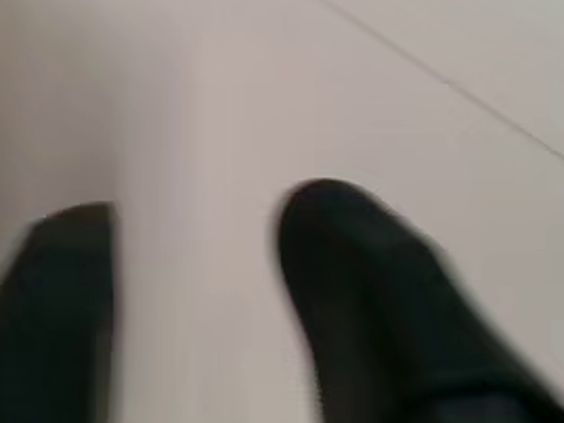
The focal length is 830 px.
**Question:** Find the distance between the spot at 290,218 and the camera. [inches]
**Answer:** 3.7in.

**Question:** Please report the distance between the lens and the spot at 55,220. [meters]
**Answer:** 0.083m.

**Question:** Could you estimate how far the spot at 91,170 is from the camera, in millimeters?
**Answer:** 231mm.

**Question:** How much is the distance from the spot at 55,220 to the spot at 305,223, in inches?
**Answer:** 1.1in.

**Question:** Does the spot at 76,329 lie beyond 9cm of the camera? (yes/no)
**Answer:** No.

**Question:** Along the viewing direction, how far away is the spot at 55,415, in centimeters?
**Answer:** 6.1cm.

